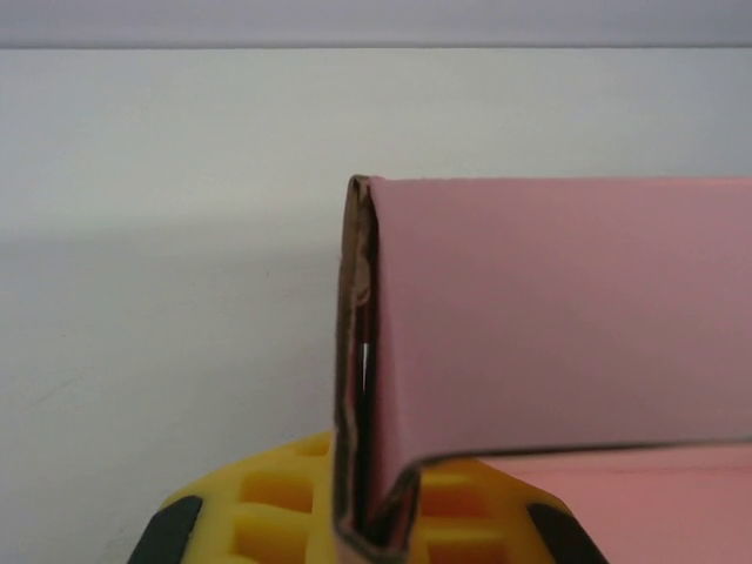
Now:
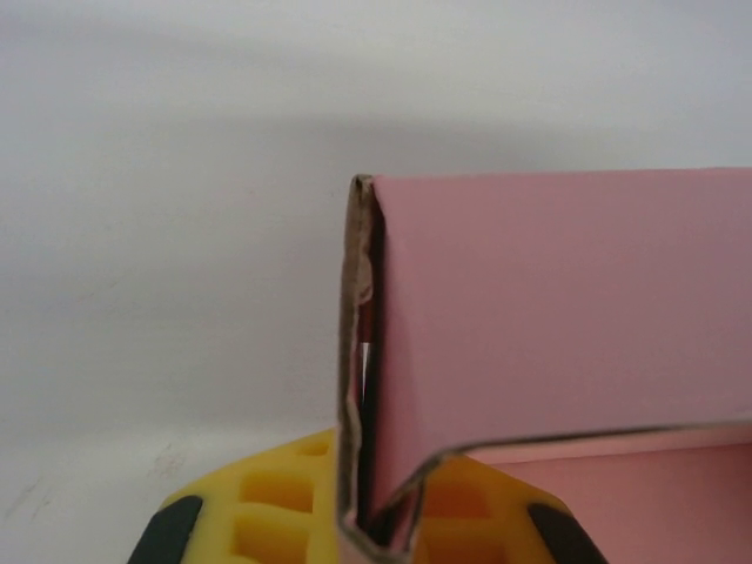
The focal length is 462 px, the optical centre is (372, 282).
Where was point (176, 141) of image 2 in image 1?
[123, 253]
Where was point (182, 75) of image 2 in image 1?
[127, 201]
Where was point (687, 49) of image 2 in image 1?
[573, 102]
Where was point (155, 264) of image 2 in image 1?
[106, 359]
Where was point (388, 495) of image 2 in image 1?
on the gripper
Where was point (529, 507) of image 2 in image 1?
on the gripper
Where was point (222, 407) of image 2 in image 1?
[173, 479]
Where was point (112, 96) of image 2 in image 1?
[66, 228]
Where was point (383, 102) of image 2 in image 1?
[306, 190]
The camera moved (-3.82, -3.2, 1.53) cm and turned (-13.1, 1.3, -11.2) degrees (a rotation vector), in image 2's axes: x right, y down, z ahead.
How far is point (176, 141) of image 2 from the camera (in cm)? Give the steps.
Same point in image 1: (123, 253)
Lens distortion: small
With the camera's turn undone = (123, 253) rotated by (13.1, -1.3, 11.2) degrees = (117, 90)
Shift in x = 117 - 176 = -59 px
Pixels from centre = 117 - 372 = -255 px
Depth = (focal length * move right - pixels from centre * move ahead) / shift = (462 * (-3.82) - (-255) * 1.53) / (-59) = (-1764.84 - (-390.15)) / (-59) = -1374.69 / (-59) = 23.3 cm
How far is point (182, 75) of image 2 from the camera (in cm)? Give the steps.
Same point in image 1: (127, 201)
Lens distortion: small
With the camera's turn undone = (127, 201) rotated by (13.1, -1.3, 11.2) degrees = (126, 31)
Shift in x = 126 - 182 = -56 px
Pixels from centre = 126 - 372 = -246 px
Depth = (focal length * move right - pixels from centre * move ahead) / shift = (462 * (-3.82) - (-246) * 1.53) / (-56) = (-1764.84 - (-376.38)) / (-56) = -1388.46 / (-56) = 24.8 cm
